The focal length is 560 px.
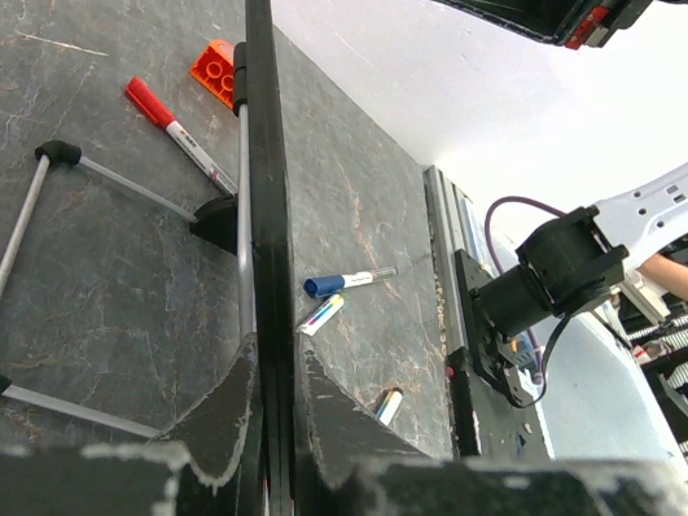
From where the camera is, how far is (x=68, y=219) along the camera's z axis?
279 mm

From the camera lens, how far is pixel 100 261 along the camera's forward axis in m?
0.280

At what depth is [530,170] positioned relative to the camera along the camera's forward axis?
85.9 cm

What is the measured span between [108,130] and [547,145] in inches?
26.02

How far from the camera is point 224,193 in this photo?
40.2 cm

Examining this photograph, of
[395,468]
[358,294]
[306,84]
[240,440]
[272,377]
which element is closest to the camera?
[395,468]

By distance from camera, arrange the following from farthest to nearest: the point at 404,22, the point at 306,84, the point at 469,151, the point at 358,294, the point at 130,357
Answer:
the point at 469,151 → the point at 404,22 → the point at 306,84 → the point at 358,294 → the point at 130,357

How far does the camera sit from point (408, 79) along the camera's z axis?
774 millimetres

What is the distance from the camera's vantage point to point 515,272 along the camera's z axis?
592 millimetres

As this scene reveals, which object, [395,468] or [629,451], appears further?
[629,451]

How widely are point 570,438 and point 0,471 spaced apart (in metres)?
0.675

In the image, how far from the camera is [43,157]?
0.947ft

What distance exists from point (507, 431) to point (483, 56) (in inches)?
19.11

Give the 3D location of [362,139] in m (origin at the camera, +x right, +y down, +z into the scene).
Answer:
(0.020, -0.145, 0.697)

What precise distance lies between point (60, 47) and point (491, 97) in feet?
1.922

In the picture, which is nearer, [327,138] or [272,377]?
[272,377]

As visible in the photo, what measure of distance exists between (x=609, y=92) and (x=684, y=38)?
0.319ft

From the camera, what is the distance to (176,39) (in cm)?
48.6

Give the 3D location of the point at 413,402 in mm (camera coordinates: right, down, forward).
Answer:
(52, 110, 430)

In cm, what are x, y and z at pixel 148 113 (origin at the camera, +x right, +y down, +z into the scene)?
(-13.7, -10.1, 38.3)

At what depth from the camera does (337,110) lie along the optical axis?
68.7cm

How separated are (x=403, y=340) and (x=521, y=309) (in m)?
0.169

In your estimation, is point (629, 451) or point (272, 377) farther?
point (629, 451)
